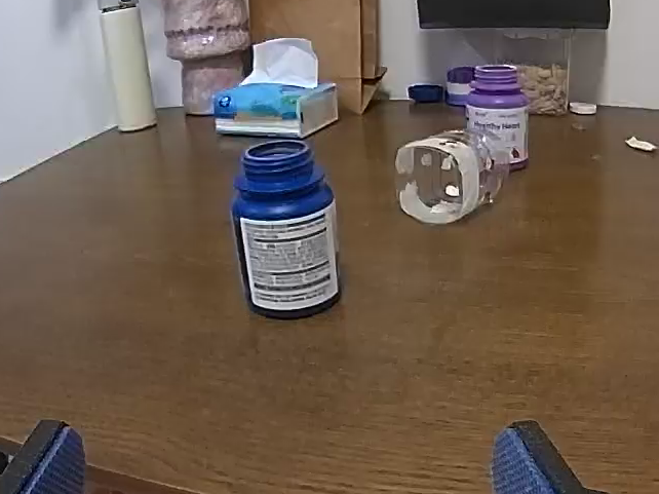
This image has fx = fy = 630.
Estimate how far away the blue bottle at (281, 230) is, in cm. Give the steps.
True size ≈ 6.0 cm
Edge pixels: (233, 233), (335, 227)
Size in pixels = sqrt((335 - 233)^2 + (233 - 227)^2) = 102 px
Distance = focal length * true size / size in pixels = 630 * 6.0 / 102 = 37.1 cm
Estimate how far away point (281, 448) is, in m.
0.28
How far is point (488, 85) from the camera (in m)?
0.56
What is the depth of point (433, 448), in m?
0.27
